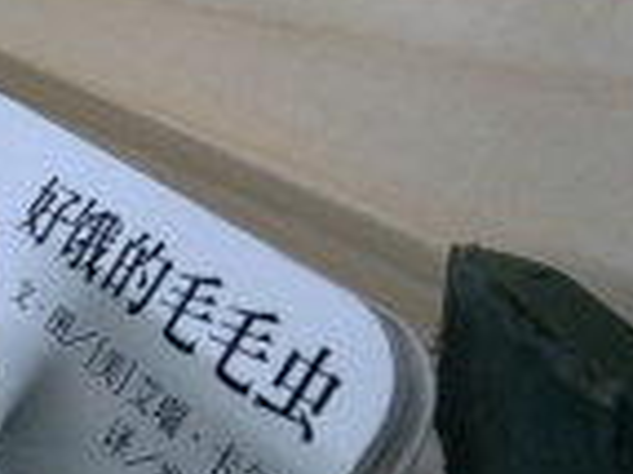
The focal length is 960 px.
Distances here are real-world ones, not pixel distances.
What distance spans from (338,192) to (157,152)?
34mm

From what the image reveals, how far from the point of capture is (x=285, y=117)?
14.8 cm

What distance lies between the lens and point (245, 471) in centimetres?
8.5

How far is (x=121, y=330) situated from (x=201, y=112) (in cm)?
6.4

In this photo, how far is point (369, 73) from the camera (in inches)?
5.70

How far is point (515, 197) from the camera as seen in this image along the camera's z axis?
0.131 m

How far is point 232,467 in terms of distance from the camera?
86 millimetres

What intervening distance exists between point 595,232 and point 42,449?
0.236ft

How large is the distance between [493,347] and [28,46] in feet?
0.393

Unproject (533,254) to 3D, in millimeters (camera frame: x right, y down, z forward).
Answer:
(26, 2, 128)

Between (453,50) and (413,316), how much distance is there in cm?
3.8

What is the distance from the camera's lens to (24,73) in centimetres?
17.4

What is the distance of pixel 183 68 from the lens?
0.159 m

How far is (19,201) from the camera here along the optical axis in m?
0.123

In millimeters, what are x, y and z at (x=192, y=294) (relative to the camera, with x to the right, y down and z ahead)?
(-12, 6, 95)

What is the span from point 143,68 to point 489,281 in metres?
0.089

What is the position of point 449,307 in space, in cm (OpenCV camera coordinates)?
(1.2, 0.7, 9.8)

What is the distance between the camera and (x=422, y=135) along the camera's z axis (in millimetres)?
139

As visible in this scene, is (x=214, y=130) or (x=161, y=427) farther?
(x=214, y=130)
